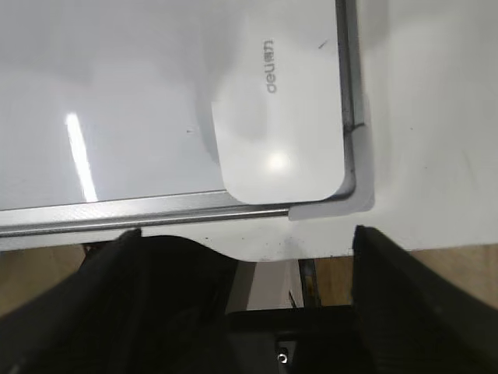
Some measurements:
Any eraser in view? Yes
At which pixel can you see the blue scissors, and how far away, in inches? No blue scissors in view
